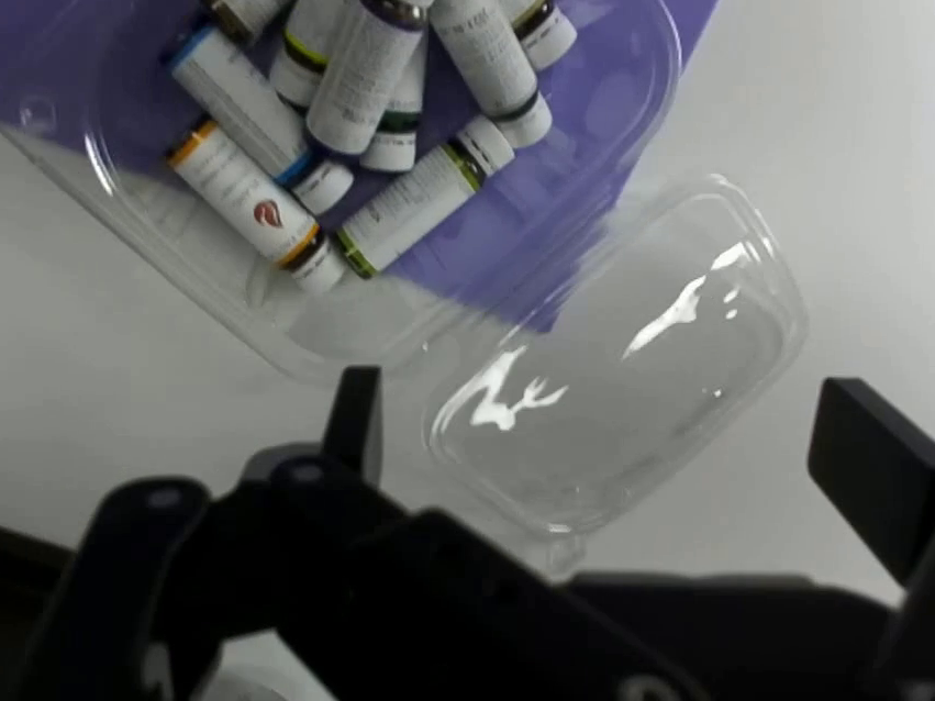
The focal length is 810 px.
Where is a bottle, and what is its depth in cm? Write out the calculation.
Pixel: (434, 188)
Edge pixels: (346, 260), (501, 133)
Span in the image = √((501 − 346)² + (260 − 133)²) = 200 px
Actual span ≈ 7.8 cm
Depth = focal length × actual span ÷ span in the image = 810 × 7.8 ÷ 200 = 31.6 cm
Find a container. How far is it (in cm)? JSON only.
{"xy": [557, 265], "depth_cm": 35.9}
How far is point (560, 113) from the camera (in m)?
0.33
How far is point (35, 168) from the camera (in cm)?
30.5
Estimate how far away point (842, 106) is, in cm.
36.1
